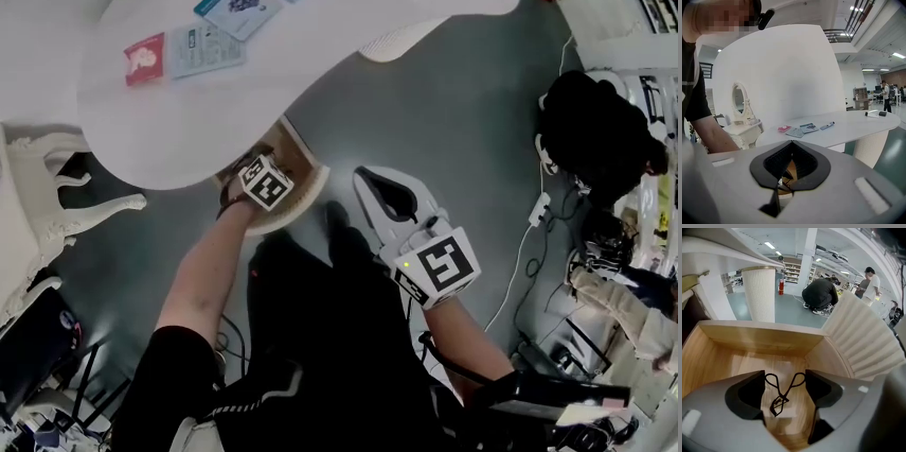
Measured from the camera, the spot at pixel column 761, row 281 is 36.6cm away.
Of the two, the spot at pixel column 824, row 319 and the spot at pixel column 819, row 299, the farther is the spot at pixel column 824, row 319.
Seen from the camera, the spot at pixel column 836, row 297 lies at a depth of 120.0cm.
